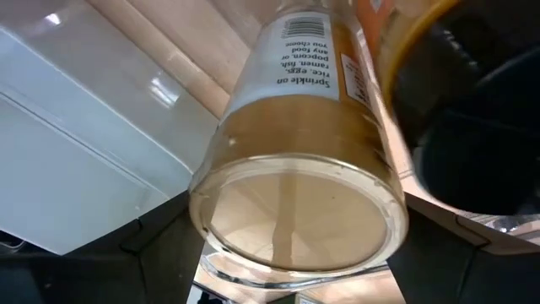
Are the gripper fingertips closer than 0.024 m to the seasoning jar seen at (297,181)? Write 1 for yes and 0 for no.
0
